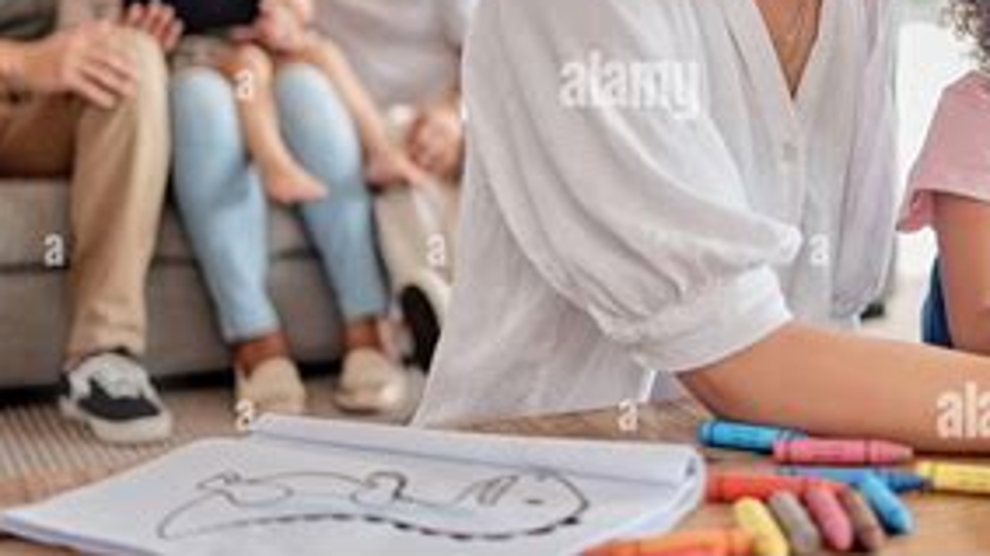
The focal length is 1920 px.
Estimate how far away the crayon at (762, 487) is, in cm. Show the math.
Edges: (704, 487), (802, 487)
Real size ≈ 3.0 cm
Size in pixels = 802 − 704 = 98 px
Depth = focal length × real size ÷ size in pixels = 1920 × 3.0 ÷ 98 = 58.8 cm
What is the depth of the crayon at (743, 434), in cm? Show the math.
Edges: (700, 423), (803, 436)
Real size ≈ 3.4 cm
Size in pixels = √((803 − 700)² + (436 − 423)²) = 104 px
Depth = focal length × real size ÷ size in pixels = 1920 × 3.4 ÷ 104 = 62.8 cm
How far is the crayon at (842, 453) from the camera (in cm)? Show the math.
Edges: (772, 452), (913, 451)
Real size ≈ 4.6 cm
Size in pixels = √((913 − 772)² + (452 − 451)²) = 141 px
Depth = focal length × real size ÷ size in pixels = 1920 × 4.6 ÷ 141 = 62.6 cm
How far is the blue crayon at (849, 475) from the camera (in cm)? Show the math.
Edges: (791, 472), (922, 475)
Real size ≈ 4.1 cm
Size in pixels = √((922 − 791)² + (475 − 472)²) = 131 px
Depth = focal length × real size ÷ size in pixels = 1920 × 4.1 ÷ 131 = 60.1 cm
